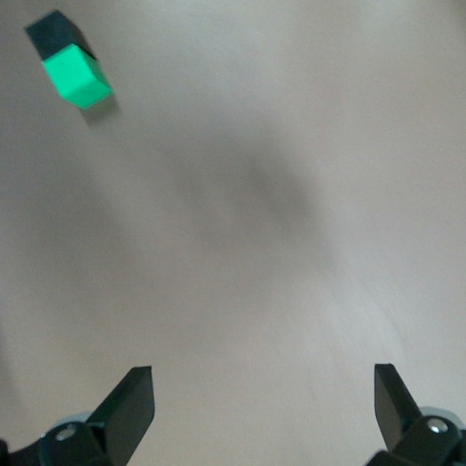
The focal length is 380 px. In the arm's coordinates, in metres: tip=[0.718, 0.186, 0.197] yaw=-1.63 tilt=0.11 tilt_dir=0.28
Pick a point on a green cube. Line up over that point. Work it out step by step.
Green cube: pixel (78, 78)
Going straight down, the gripper lands at: (283, 294)
Gap right in the picture ≈ -0.178 m
Gap up in the picture ≈ 0.199 m
Picture right, in the arm's axes = (cos(yaw), sin(yaw)) = (cos(-1.63), sin(-1.63)) = (-0.059, -0.998)
Picture up, in the arm's axes = (-sin(yaw), cos(yaw)) = (0.998, -0.059)
Move = gap right · picture right + gap up · picture up = -0.178 · (-0.059, -0.998) + 0.199 · (0.998, -0.059) = (0.209, 0.166) m
Target = tip + move = (0.718, 0.186) + (0.209, 0.166) = (0.927, 0.352) m
Length of the move = √(0.209² + 0.166²) = 0.267 m
Lined up to begin with (within 0.02 m)? 0.267 ≥ 0.02, so no
